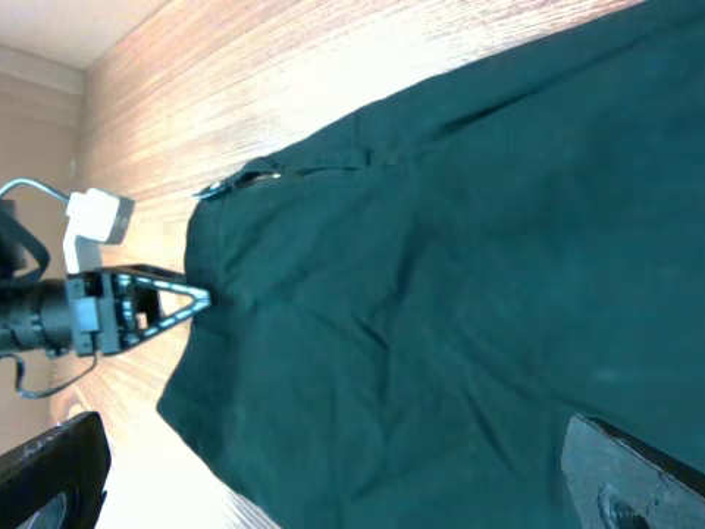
What lateral offset separates the black fabric @ (519,256) from the gripper's fingertips, in centimeters? Count left as positive. -8.3
Along the tool's pointing axis, how far past the tip is the black fabric @ (519,256), in centimeters? 14.0
